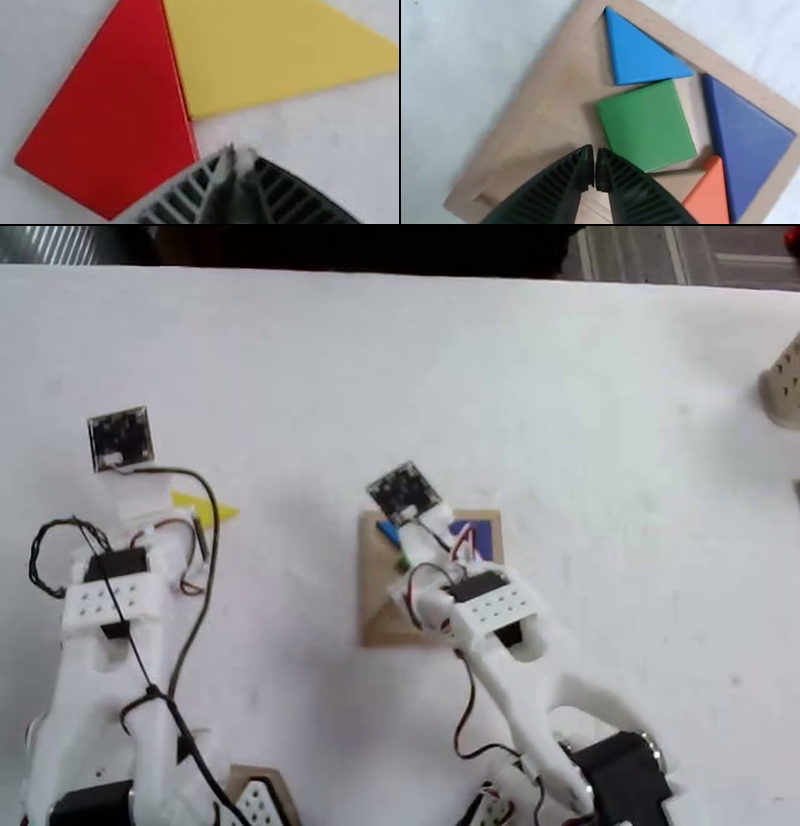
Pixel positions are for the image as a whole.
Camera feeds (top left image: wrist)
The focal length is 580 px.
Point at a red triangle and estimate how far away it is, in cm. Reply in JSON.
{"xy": [114, 122], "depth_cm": 15.9}
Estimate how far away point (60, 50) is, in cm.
16.1
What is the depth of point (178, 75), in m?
0.16
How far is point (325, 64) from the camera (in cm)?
15.8
